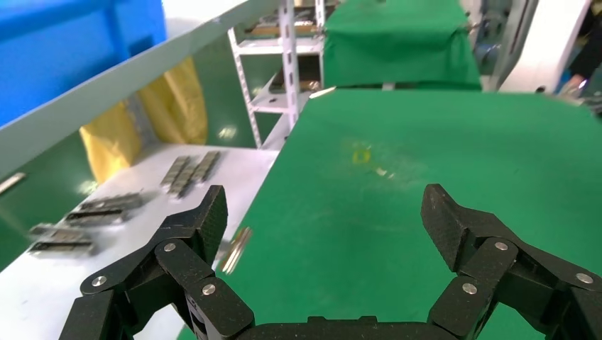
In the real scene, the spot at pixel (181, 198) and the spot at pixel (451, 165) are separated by 523 mm, point to point.
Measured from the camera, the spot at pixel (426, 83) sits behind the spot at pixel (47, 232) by 625 mm.
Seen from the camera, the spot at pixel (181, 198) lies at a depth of 648 mm.
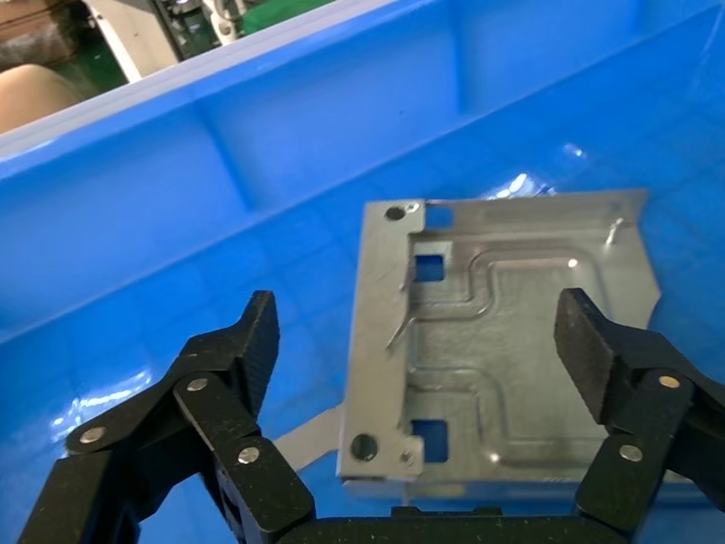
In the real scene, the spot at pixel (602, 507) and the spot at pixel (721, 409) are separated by 45 mm, point to point.
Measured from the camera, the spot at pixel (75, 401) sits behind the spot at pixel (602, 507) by 151 mm.
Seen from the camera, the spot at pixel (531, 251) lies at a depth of 217 mm.
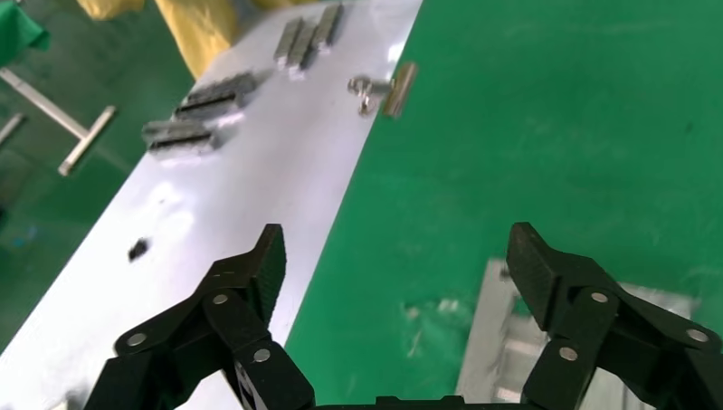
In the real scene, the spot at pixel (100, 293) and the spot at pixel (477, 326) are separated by 484 mm, point to point.
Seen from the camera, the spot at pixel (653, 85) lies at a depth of 297 mm.
